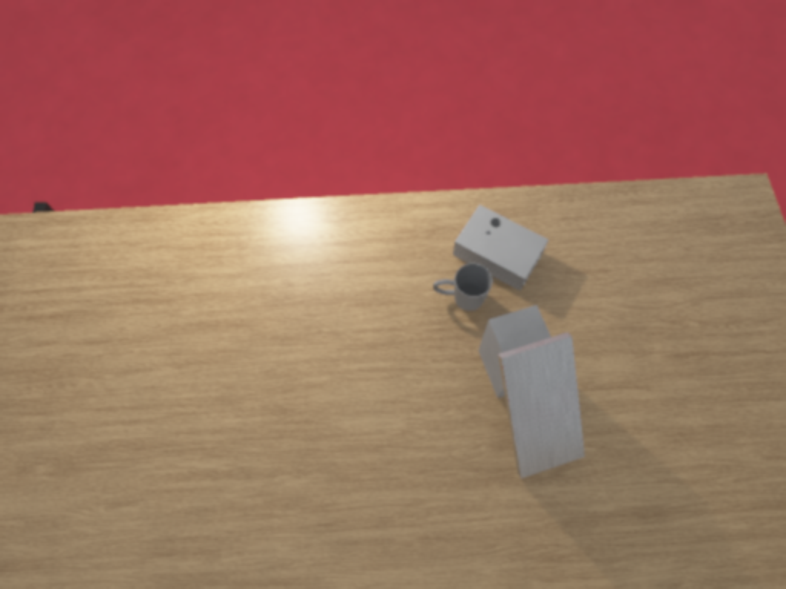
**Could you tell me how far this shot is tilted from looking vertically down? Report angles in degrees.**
25

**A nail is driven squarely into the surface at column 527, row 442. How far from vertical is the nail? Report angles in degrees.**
49

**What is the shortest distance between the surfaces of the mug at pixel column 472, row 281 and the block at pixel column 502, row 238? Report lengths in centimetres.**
3

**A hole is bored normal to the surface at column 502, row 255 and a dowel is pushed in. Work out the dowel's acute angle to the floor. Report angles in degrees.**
89

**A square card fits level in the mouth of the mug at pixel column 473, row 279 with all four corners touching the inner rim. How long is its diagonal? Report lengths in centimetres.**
7

